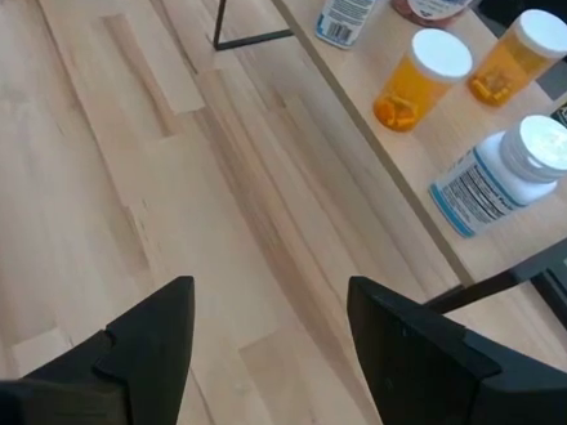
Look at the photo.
(1) If the photo is trimmed a little at a time from the bottom, which of the white bottle at 507,173 or the white cap at 441,56 gets cut off first?
Solution: the white bottle
(2) Coming at the white bottle at 507,173 from the side opposite the gripper: is that from the left or right in the image?
Solution: right
(3) For someone being photographed and looking back at this camera, is the white cap at 441,56 on their left or right?
Solution: left
(4) In a sideways sweep starting at the far left edge of the camera view, does the gripper line up with the white cap at 441,56 after or before its current spot?
Solution: after
